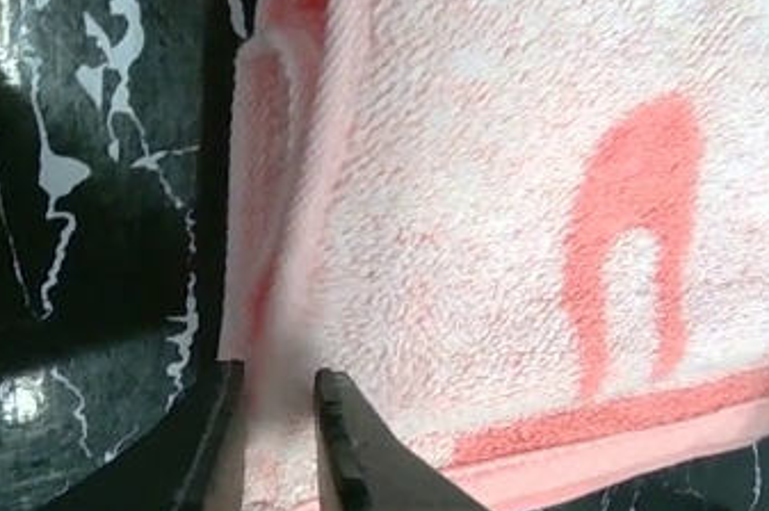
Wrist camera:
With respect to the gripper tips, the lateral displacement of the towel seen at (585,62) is 53 mm to the right.
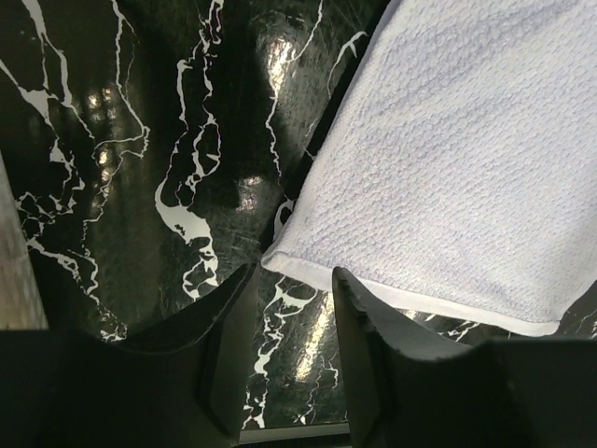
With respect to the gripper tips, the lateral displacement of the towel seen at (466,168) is 84 mm to the right.
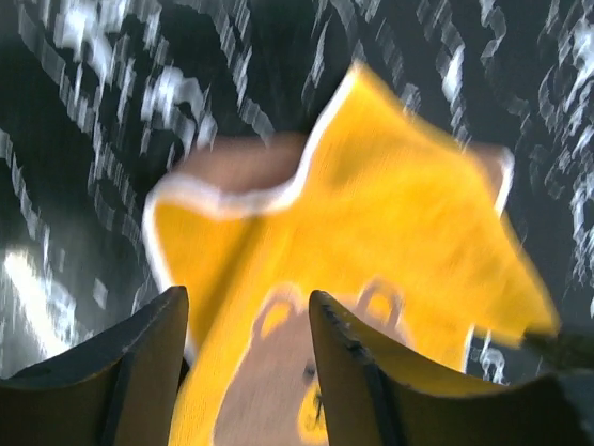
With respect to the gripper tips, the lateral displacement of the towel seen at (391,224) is 92 mm to the right.
